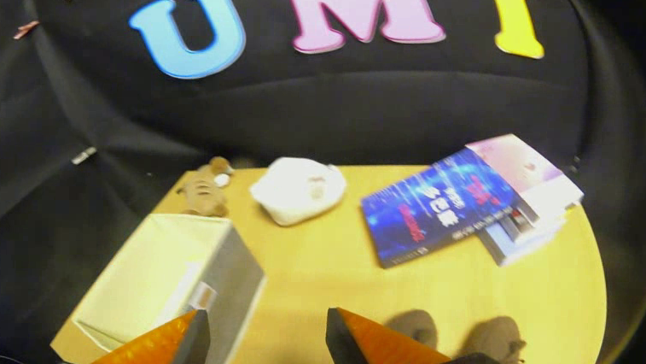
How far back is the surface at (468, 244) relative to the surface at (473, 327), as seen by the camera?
136 mm.
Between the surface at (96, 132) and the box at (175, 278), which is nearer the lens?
The box at (175, 278).
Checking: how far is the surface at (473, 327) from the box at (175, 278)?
563 mm.
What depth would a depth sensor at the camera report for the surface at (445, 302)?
378 mm.
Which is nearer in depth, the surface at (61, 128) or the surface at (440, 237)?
The surface at (440, 237).
